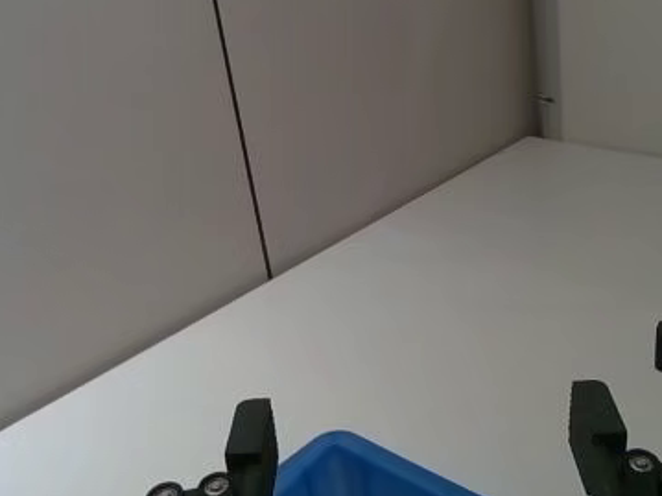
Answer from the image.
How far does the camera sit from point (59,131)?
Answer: approx. 487 mm
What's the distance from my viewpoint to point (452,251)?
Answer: approx. 657 mm
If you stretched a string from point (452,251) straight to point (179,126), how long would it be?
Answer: approx. 266 mm
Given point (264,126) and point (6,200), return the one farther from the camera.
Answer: point (264,126)
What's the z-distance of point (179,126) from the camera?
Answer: approx. 550 mm
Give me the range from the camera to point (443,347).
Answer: approx. 536 mm
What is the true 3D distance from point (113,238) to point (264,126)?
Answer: approx. 155 mm
